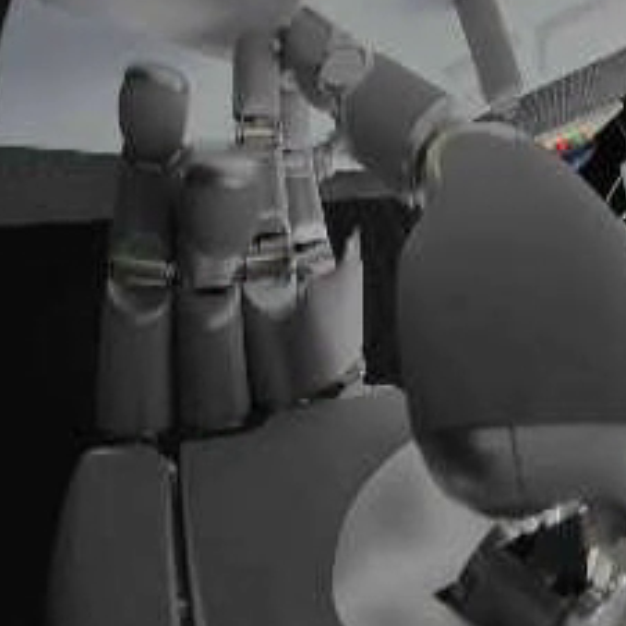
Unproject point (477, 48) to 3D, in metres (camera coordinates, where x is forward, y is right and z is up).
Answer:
(0.107, 0.058, 0.073)

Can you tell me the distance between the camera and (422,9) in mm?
114

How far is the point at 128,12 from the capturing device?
0.264 feet

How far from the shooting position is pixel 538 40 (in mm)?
181

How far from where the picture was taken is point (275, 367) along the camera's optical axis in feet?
0.313

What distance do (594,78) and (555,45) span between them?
221 mm

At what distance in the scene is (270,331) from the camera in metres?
0.096

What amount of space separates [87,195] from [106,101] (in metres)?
0.132

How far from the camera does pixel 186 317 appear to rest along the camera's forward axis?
9.2 cm

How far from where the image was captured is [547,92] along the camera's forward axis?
320mm

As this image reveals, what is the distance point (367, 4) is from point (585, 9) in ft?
0.526

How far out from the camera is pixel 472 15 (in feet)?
0.343

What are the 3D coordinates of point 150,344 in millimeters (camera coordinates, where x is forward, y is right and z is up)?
(89, -39, -8)

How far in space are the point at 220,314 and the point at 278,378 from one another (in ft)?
0.063

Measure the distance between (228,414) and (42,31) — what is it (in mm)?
108

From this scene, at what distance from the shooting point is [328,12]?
0.105 meters

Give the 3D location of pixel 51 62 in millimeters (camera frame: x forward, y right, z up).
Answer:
(102, -97, 62)
